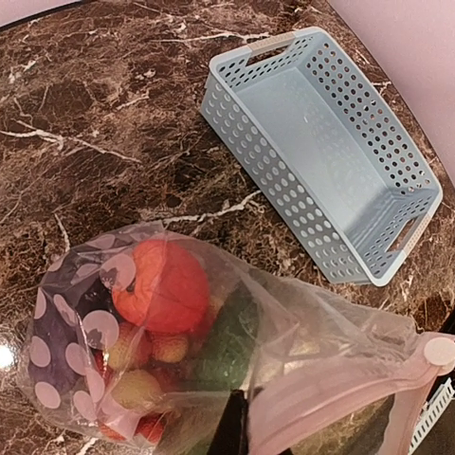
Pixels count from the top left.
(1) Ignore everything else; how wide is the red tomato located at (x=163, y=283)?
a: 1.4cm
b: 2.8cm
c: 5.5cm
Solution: c
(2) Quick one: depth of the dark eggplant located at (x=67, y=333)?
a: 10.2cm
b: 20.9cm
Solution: b
